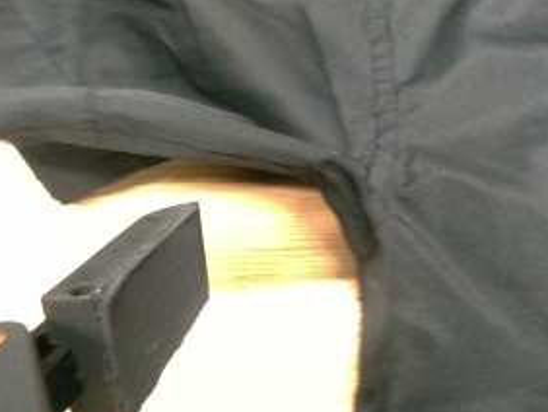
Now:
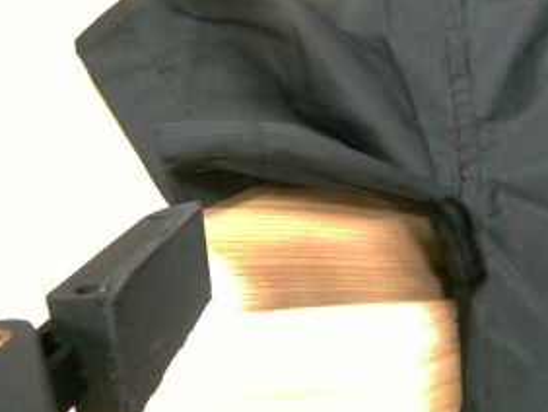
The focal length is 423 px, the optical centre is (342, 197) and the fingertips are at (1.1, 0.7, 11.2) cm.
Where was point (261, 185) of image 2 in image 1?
[152, 168]
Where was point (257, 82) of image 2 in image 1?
[151, 57]
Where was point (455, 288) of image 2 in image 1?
[356, 264]
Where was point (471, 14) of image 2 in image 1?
out of view
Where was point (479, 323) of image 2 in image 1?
[375, 299]
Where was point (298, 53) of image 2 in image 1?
[184, 20]
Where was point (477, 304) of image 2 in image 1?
[373, 278]
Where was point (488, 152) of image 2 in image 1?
[407, 117]
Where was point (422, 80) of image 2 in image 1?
[339, 47]
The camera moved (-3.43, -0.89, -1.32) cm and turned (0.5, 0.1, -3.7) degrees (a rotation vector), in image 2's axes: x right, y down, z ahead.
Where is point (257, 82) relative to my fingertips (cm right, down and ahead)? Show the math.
Same point in image 1: (151, 57)
Lens distortion: small
Corrected for the turn = (151, 57) rotated by (-0.5, -0.1, 3.7) degrees = (160, 49)
Disparity in x = 160 - 257 = -97 px
Pixels from centre = 160 - 342 = -182 px
Depth = (focal length · move right - pixels from centre · move ahead) / disparity = (423 · (-3.43) - (-182) · (-1.32)) / (-97) = (-1450.89 - 240.24) / (-97) = -1691.13 / (-97) = 17.4 cm
Right of the camera = (x - centre x) · depth / focal length = (257 - 342) · 17.4 / 423 = -3.5 cm
Down from the camera = (y - centre y) · depth / focal length = (82 - 197) · 17.4 / 423 = -4.7 cm
Offset = (right, down, depth) - fingertips = (-3.5, -4.7, 17.4) - (1.1, 0.7, 11.2) = (-4.6, -5.4, 6.2) cm
Between the fingers? no
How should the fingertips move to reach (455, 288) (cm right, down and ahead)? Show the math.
Same point in image 1: (356, 264)
Lens distortion: small
Corrected for the turn = (356, 264) rotated by (-0.5, -0.1, 3.7) degrees = (351, 269)
Disparity in x = 351 - 455 = -104 px
Pixels from centre = 351 - 342 = 9 px
Depth = (focal length · move right - pixels from centre · move ahead) / disparity = (423 · (-3.43) - 9 · (-1.32)) / (-104) = (-1450.89 - (-11.88)) / (-104) = -1439.01 / (-104) = 13.8 cm
Right of the camera = (x - centre x) · depth / focal length = (455 - 342) · 13.8 / 423 = 3.7 cm
Down from the camera = (y - centre y) · depth / focal length = (288 - 197) · 13.8 / 423 = 3.0 cm
Offset = (right, down, depth) - fingertips = (3.7, 3.0, 13.8) - (1.1, 0.7, 11.2) = (2.6, 2.3, 2.6) cm
Between the fingers? no
